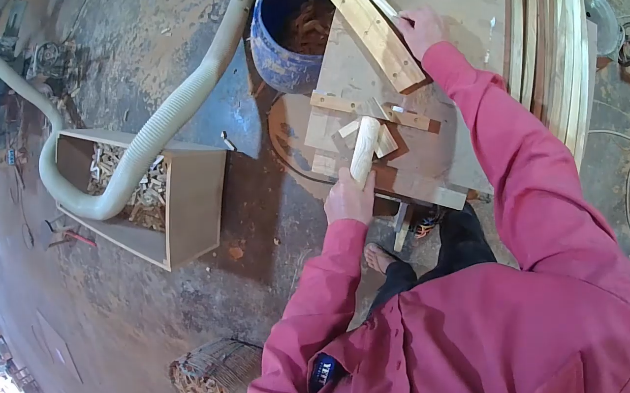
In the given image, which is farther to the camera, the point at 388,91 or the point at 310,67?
the point at 310,67

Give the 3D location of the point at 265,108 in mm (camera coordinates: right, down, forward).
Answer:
(-264, -459, 1539)

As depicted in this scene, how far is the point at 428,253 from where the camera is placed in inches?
55.71

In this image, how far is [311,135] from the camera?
2.086 feet

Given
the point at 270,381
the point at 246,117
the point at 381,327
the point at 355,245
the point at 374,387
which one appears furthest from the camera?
the point at 246,117

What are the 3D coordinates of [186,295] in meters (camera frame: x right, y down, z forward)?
(-0.919, 0.701, 1.942)

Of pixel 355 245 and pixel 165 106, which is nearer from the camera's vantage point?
pixel 355 245

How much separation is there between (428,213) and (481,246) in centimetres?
18.8

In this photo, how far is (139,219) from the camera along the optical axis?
1592mm

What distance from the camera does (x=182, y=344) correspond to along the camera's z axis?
6.557 feet

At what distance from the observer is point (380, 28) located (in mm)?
536

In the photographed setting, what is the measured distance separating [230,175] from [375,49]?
1.284m

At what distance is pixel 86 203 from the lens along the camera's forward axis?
3.734 ft

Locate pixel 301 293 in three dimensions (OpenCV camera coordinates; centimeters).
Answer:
(-2.3, 15.7, 47.4)

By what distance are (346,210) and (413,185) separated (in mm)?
156

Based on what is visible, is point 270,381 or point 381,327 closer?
point 270,381

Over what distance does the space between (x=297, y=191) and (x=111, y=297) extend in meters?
2.249

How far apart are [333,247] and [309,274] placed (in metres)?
0.068

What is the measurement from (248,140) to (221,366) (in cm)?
127.2

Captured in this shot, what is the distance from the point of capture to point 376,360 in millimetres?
320

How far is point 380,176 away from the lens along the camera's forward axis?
0.629 m

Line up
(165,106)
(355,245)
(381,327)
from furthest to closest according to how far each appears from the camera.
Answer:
(165,106) > (355,245) > (381,327)

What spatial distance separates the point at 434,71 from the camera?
0.455 m
